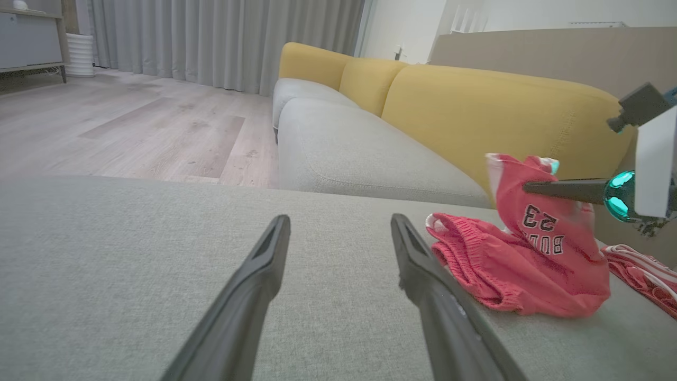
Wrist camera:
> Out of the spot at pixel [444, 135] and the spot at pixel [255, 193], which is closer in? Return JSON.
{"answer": "spot at pixel [255, 193]"}
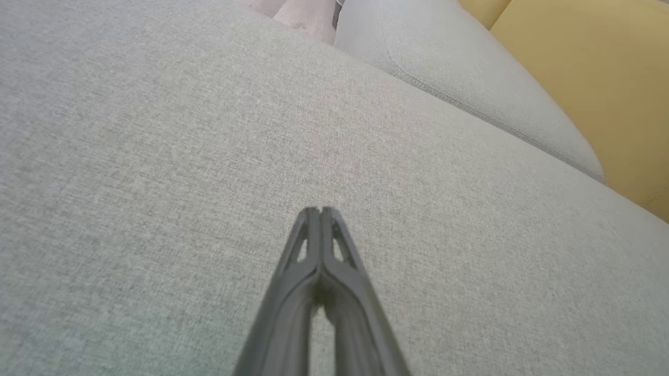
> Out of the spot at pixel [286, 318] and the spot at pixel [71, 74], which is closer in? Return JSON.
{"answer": "spot at pixel [286, 318]"}
